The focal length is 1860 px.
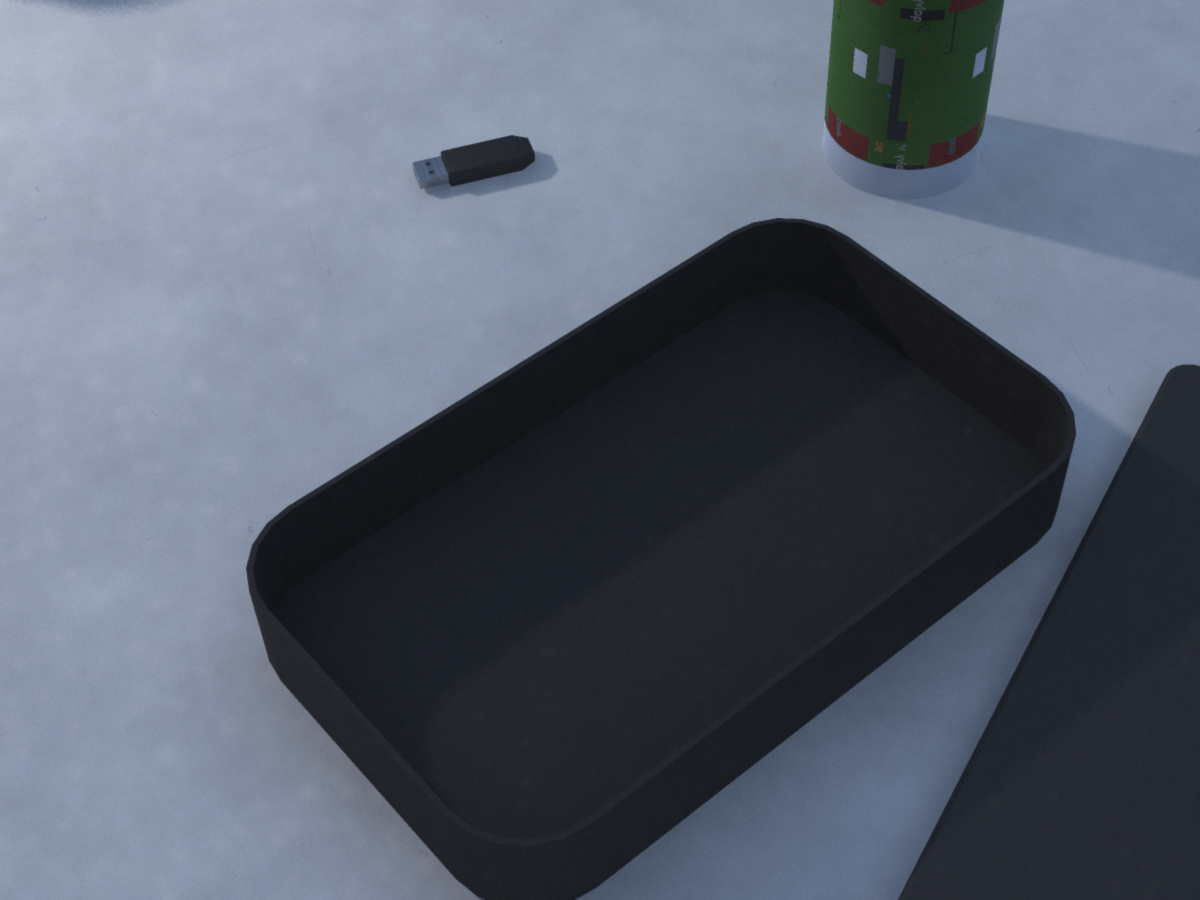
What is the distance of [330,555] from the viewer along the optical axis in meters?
0.61

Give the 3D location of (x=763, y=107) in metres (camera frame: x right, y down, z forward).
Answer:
(0.067, -0.141, 0.762)

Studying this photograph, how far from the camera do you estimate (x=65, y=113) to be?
0.77m

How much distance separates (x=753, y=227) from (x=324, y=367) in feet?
0.53

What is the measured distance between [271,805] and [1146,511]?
0.961ft

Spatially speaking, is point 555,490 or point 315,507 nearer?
point 315,507

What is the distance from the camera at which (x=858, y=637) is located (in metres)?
0.56

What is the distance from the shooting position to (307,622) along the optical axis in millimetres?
594

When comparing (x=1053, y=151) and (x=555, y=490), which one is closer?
(x=555, y=490)

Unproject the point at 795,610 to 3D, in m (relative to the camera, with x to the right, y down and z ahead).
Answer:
(0.062, 0.051, 0.592)

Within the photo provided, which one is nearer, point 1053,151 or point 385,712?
point 385,712

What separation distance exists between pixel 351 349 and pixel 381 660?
141 millimetres

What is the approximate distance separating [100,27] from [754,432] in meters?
0.37

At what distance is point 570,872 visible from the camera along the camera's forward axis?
518mm

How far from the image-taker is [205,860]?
54.3 centimetres

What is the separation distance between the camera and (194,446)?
2.130ft

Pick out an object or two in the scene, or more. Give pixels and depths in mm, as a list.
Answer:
- plug (475, 162): 733 mm

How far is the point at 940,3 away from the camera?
654mm
